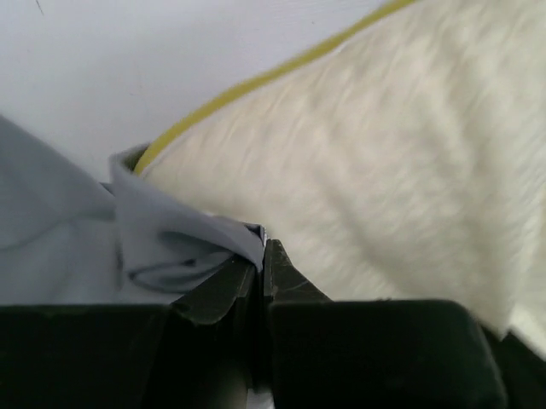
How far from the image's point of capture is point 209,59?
369 millimetres

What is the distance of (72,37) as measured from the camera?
357mm

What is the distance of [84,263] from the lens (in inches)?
13.93

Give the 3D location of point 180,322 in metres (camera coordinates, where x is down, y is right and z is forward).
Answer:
(0.014, -0.012, 0.041)

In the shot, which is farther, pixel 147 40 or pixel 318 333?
pixel 147 40

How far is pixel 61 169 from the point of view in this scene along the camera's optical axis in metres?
0.356

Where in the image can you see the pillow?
[385, 152]

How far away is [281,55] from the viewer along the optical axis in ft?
1.229

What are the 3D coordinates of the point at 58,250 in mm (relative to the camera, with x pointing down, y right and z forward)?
(44, -232, 353)

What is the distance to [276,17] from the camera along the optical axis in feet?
1.221

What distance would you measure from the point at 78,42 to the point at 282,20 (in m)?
0.225

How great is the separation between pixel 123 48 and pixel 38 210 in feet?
0.651

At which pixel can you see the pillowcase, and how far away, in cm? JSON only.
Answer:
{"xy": [60, 230], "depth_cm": 36.0}

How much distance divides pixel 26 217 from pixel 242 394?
375 mm

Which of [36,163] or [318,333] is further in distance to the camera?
[36,163]

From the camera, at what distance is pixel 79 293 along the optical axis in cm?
34.5

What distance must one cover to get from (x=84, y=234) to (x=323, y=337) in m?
0.393

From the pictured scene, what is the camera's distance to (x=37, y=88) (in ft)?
1.171
